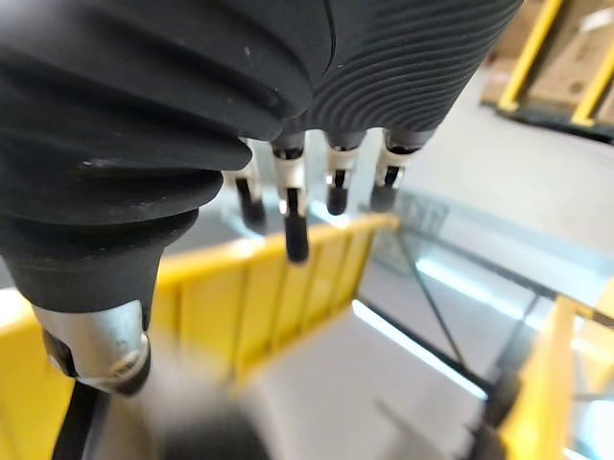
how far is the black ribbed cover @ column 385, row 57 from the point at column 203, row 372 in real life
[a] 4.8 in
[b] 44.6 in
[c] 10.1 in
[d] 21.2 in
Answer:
a
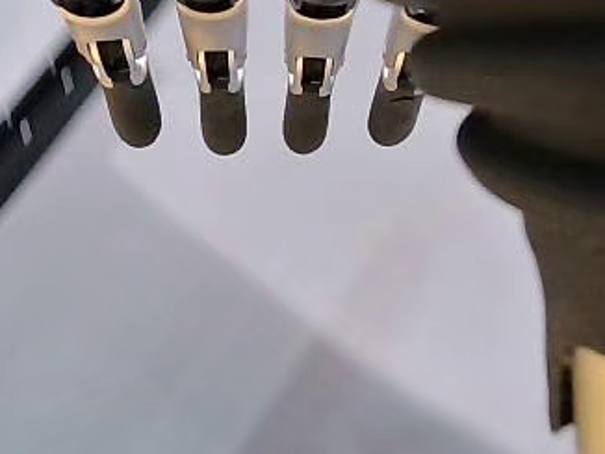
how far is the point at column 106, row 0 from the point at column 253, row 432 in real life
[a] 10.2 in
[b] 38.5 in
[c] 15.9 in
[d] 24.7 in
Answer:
d
